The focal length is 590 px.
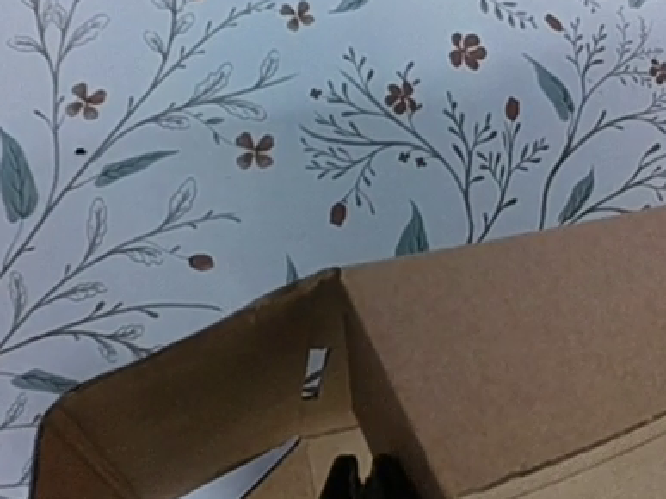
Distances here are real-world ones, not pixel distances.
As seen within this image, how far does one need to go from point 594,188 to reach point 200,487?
189 millimetres

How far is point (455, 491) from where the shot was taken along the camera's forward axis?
2.73 inches

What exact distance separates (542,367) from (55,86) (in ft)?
0.589

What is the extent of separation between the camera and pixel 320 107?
0.204m

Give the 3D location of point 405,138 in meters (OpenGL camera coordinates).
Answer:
(0.026, 0.040, -0.210)

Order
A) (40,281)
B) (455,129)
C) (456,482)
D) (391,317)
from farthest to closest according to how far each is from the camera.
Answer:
(455,129) > (40,281) > (391,317) > (456,482)

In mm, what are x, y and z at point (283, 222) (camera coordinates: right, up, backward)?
(-17, 9, -198)

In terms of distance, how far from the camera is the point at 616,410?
0.079 metres

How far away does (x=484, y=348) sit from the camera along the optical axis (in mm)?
89

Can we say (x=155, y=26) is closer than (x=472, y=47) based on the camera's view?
Yes

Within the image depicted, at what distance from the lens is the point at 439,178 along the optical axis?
21.1 centimetres

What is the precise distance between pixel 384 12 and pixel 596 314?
0.158 m

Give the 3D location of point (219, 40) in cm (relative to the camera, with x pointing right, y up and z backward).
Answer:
(-4.1, 7.4, -19.8)

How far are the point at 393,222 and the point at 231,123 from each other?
67mm

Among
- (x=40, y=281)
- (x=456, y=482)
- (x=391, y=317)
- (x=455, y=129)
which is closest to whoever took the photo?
(x=456, y=482)

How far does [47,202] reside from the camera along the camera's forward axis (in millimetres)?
182

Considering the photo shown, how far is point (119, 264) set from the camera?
186 mm

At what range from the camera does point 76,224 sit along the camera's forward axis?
18.4cm

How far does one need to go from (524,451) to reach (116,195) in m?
0.157

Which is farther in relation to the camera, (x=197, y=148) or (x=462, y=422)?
(x=197, y=148)

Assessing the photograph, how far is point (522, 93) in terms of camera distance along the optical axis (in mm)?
222

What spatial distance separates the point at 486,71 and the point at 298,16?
0.077m

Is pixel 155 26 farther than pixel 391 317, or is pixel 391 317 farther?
pixel 155 26
